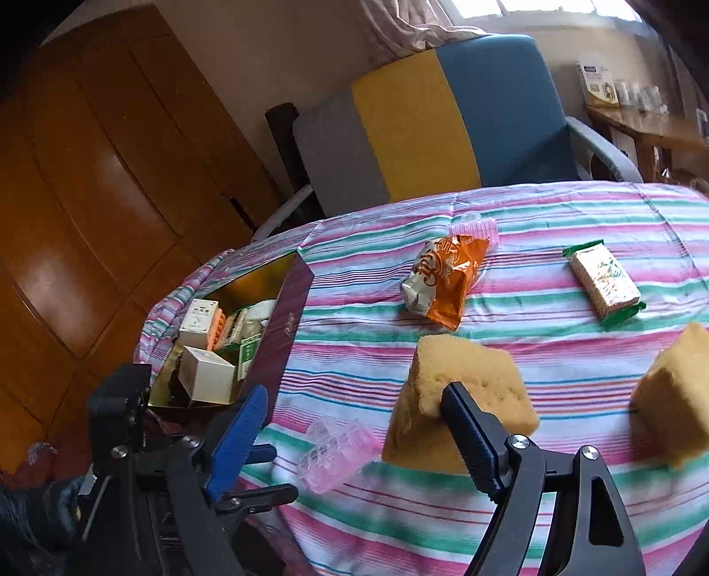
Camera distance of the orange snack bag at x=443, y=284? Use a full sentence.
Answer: In camera coordinates, the orange snack bag at x=443, y=284 has a depth of 10.1 inches.
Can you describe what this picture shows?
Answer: Black gripper parts reach over a striped cloth holding tan sponge-like blocks, snack packets, pink plastic items and an open box of small cartons, with a chair behind.
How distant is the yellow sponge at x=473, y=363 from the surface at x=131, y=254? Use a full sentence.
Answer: The surface at x=131, y=254 and the yellow sponge at x=473, y=363 sit about 52.4 inches from each other.
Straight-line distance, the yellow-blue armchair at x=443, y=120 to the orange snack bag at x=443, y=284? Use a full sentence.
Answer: Taking depth into account, the yellow-blue armchair at x=443, y=120 and the orange snack bag at x=443, y=284 are 31.7 inches apart.
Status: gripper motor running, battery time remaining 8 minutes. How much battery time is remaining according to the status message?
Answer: 8 minutes
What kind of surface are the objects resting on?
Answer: A striped cloth
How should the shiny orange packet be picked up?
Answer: Grip it gently so the packet isn't crushed or torn.
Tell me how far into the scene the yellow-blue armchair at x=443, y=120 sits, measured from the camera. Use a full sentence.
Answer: The yellow-blue armchair at x=443, y=120 has a depth from the camera of 28.4 inches.
